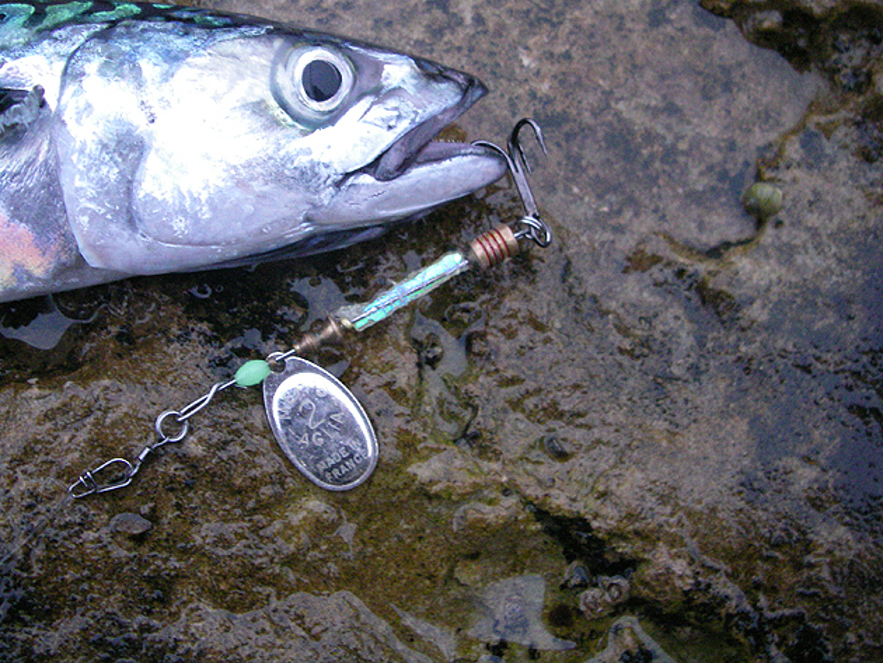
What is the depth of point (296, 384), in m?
0.165
